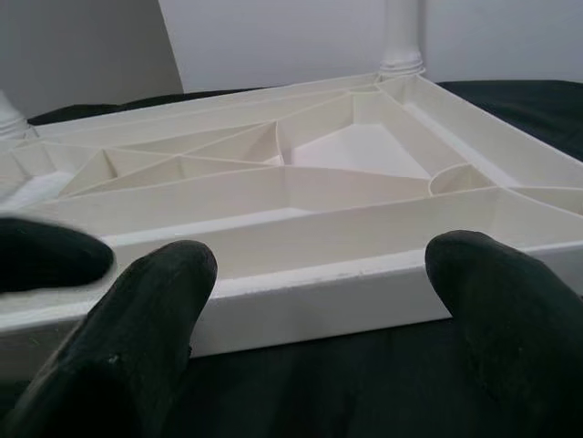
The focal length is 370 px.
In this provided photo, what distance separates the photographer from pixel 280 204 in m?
0.242

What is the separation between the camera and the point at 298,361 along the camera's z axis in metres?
0.156

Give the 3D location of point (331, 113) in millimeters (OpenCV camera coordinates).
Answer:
(38, -98, 361)

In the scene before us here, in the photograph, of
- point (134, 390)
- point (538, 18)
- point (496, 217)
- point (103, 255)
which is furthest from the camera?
point (538, 18)

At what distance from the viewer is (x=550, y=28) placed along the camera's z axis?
1.340ft

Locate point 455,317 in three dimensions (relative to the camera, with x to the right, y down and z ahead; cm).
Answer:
(4.0, 2.5, 9.1)

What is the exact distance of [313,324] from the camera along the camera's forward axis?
0.159m

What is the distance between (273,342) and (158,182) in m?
0.158

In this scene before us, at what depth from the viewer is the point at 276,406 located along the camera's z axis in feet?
0.461

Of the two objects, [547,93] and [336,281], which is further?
[547,93]

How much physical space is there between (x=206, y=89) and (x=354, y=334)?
54.3cm

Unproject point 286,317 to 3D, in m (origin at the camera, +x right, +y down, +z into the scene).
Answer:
(-0.002, 0.043, 0.156)

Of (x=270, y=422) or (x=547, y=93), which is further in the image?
(x=547, y=93)

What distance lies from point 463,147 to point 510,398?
24.7 centimetres

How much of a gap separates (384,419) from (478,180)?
0.446 feet

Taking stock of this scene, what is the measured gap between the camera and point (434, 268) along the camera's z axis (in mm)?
98

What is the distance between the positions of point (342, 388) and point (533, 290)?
0.321ft

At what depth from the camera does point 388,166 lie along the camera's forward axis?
0.959ft

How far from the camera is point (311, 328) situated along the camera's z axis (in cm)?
16.0

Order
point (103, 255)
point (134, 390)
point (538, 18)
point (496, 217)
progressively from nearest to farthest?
point (134, 390) < point (103, 255) < point (496, 217) < point (538, 18)

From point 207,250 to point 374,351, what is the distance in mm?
93

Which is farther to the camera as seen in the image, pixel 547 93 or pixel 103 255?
pixel 547 93

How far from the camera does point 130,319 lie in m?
0.062
